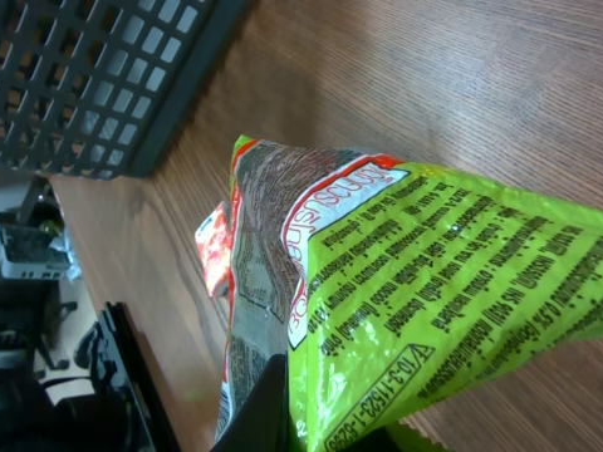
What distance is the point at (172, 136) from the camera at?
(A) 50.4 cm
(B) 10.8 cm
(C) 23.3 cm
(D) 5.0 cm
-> A
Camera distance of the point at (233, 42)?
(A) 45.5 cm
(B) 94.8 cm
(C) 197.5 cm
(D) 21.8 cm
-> A
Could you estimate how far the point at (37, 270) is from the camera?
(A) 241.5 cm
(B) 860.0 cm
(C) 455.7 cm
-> A
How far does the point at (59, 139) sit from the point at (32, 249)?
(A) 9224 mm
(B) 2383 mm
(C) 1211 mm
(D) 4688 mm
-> B
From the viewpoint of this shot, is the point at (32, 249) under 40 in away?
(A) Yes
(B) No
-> B
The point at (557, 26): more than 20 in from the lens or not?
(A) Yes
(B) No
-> B
